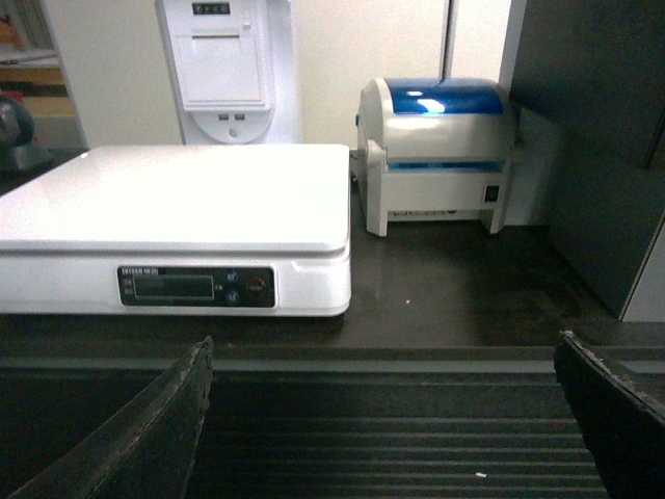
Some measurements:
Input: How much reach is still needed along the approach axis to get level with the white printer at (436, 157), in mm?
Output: Approx. 399 millimeters
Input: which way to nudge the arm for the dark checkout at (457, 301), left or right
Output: Right
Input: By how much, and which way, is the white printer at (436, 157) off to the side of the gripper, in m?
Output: Right by 0.096 meters
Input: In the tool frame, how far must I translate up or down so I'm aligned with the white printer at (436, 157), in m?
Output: Down by 0.070 meters
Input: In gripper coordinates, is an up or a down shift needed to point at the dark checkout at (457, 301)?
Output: Down
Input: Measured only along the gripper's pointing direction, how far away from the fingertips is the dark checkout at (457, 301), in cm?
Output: Approx. 26.5 centimeters
